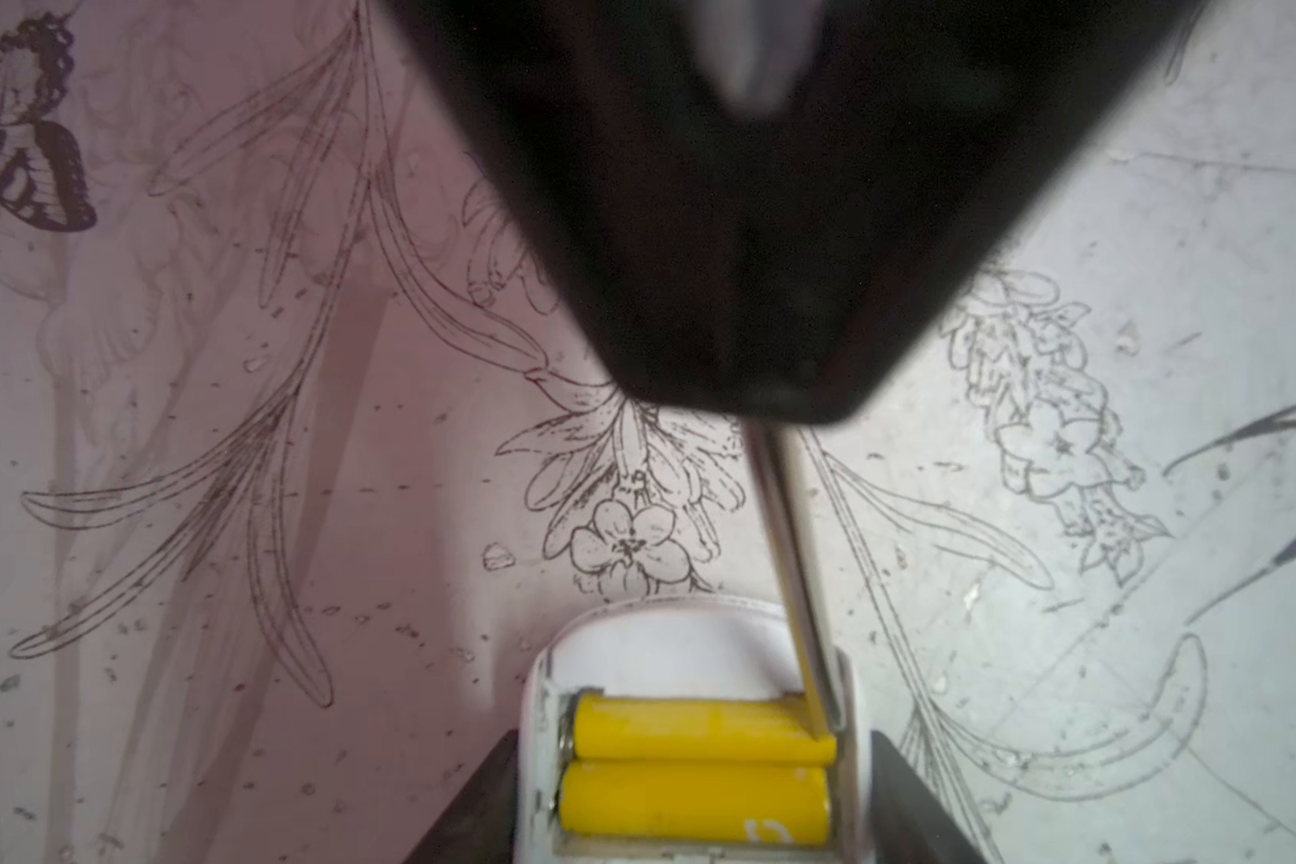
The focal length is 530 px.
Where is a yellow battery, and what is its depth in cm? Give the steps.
Location: (724, 802)
Endpoints: (561, 796), (831, 807)
Size in pixels = sqrt((831 - 561)**2 + (807 - 796)**2) = 270 px
Actual size ~ 4.1 cm
Distance = focal length * actual size / size in pixels = 530 * 4.1 / 270 = 8.0 cm
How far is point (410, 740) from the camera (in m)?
0.104
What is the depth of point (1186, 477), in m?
0.101
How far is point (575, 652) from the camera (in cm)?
8.8
